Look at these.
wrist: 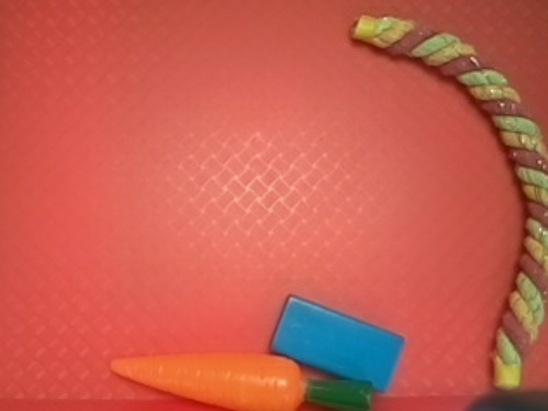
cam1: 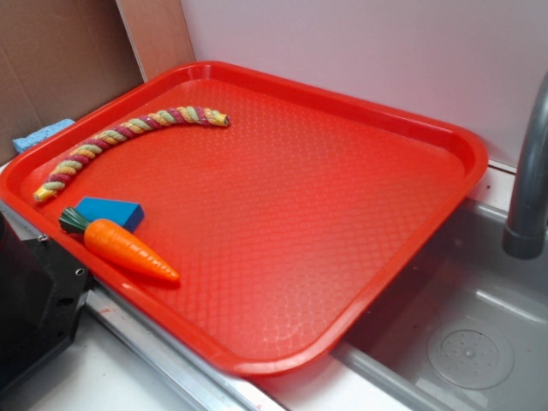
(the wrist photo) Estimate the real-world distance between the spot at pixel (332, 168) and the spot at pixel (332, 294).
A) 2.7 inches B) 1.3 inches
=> A
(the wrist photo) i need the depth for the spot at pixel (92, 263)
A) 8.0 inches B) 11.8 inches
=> B
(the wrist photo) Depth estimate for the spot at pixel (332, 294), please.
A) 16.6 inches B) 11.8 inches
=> B
